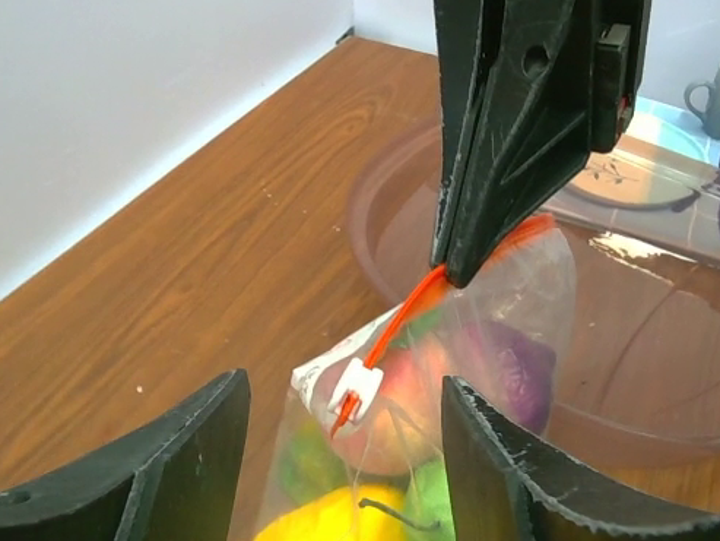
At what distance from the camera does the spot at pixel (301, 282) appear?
~59.5 centimeters
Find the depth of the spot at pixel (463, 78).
~18.9 centimeters
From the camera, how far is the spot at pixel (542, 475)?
~8.1 centimeters
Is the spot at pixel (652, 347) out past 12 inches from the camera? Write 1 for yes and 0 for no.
1
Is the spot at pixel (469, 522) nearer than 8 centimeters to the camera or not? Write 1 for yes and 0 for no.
0
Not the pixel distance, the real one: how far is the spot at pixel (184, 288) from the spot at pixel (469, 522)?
~53.2 centimeters
